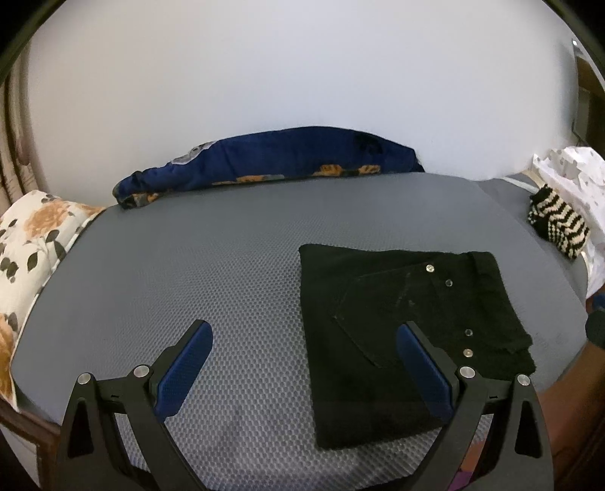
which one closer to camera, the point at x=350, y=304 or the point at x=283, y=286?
the point at x=350, y=304
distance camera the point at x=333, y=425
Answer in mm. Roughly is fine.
approx. 157 millimetres
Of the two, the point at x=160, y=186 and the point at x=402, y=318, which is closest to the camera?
the point at x=402, y=318
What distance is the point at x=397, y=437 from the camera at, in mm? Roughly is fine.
approx. 141 millimetres
